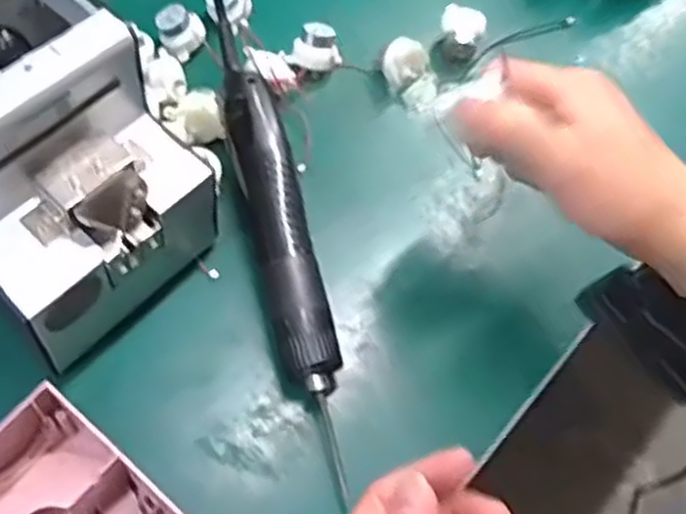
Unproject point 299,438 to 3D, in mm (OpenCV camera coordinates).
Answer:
(-26, 97, 427)

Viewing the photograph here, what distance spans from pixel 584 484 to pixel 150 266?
91.0 centimetres

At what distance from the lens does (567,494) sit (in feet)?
3.856

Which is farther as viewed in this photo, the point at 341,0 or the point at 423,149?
the point at 341,0

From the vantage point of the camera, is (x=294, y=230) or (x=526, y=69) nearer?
(x=526, y=69)

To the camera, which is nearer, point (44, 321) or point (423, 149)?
point (44, 321)

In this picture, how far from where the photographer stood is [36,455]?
1.287ft

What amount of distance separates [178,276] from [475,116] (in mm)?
199

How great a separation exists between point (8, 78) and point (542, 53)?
0.414 meters

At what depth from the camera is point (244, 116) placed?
460mm

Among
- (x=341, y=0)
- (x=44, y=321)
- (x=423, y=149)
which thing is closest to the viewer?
(x=44, y=321)

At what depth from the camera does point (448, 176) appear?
20.22 inches

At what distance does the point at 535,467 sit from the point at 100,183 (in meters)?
0.966

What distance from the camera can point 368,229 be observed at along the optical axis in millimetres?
505

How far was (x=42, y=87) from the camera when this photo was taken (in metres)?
0.338

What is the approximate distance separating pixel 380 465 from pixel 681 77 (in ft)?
1.277

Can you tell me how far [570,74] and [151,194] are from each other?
219 millimetres

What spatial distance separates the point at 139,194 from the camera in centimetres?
37.8

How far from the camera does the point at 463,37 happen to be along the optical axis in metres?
0.542

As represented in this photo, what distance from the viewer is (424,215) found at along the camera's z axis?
504 millimetres

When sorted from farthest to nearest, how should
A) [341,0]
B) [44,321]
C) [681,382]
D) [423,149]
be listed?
[341,0] > [423,149] > [681,382] > [44,321]

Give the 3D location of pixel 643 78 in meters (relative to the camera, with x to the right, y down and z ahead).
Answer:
(0.225, -0.138, 0.598)

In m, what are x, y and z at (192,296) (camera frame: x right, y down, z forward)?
(-0.092, 0.023, 0.456)
